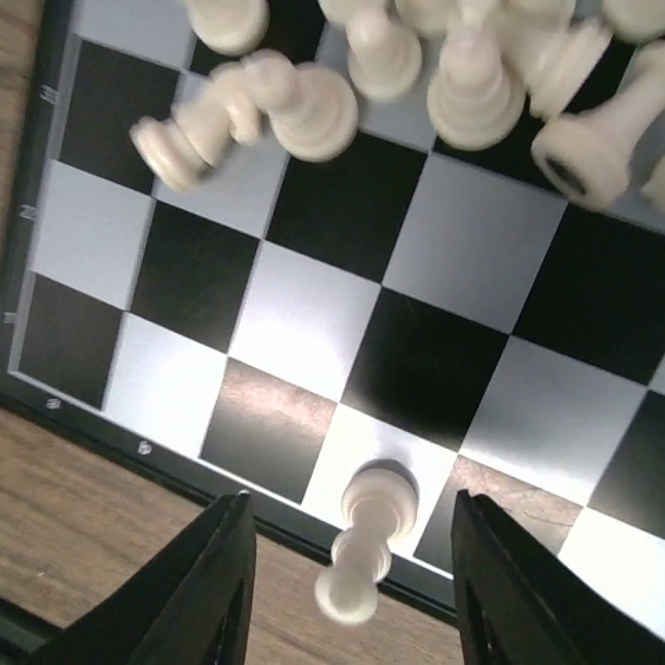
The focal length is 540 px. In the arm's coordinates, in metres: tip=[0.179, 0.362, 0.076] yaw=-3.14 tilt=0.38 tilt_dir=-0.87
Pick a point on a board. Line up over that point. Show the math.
Board: at (268, 331)
Going straight down, the gripper lands at: (393, 447)
Error right in the picture: about -0.032 m
Error up in the picture: about 0.028 m
Picture right, in the arm's axes = (cos(yaw), sin(yaw)) = (cos(-3.14), sin(-3.14)) = (-1.000, -0.002)
Picture up, in the arm's axes = (-sin(yaw), cos(yaw)) = (0.002, -1.000)
Move = error right * picture right + error up * picture up = -0.032 * (-1.000, -0.002) + 0.028 * (0.002, -1.000) = (0.032, -0.028) m
Goal = tip + move = (0.179, 0.362) + (0.032, -0.028) = (0.211, 0.334) m
Distance to move = sqrt(0.032^2 + (-0.028)^2) = 0.043 m
Lined up to begin with (within 0.02 m)? 0.043 >= 0.02, so no
